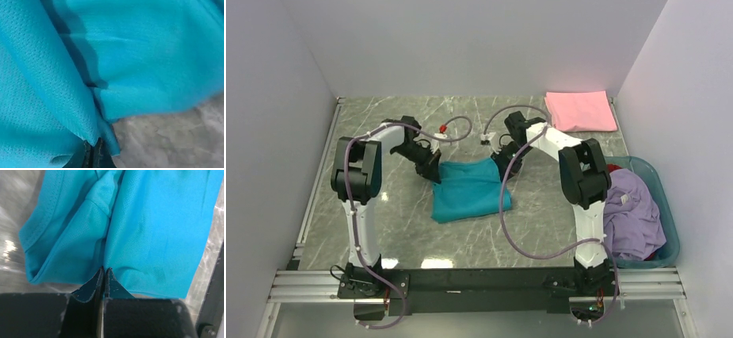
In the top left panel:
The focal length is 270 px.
From where the picture was taken, the spot at pixel [188, 164] is about 139 millimeters away.
The distance between the lens and the spot at pixel [64, 140] is 139 millimeters.
The depth of the spot at pixel [23, 86] is 136 millimeters.
Of the spot at pixel [144, 62] and the spot at pixel [125, 128], the one sitting further away is the spot at pixel [125, 128].
Relative to the camera, the spot at pixel [20, 96] sits at a depth of 137 millimeters.
A straight line from the spot at pixel [144, 62] to the spot at pixel [23, 86] would be 61 millimeters long.
The picture puts the spot at pixel [5, 112] at a depth of 139 millimeters.
Straight-line distance, the spot at pixel [64, 140] to the spot at pixel [5, 112]: 34 millimeters.
